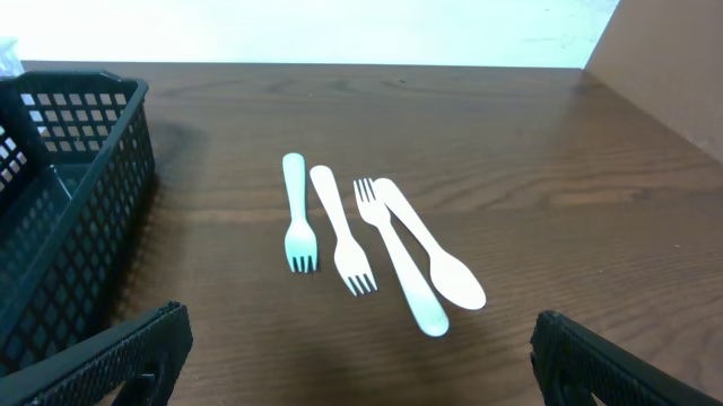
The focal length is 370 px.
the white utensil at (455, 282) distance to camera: 28.6 cm
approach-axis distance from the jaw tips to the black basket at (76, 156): 25.8 cm
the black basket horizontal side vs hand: left
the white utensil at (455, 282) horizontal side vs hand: right
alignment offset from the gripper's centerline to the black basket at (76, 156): left 27.0 cm, down 3.3 cm
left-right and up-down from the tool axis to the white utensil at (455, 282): right 7.5 cm, down 10.5 cm
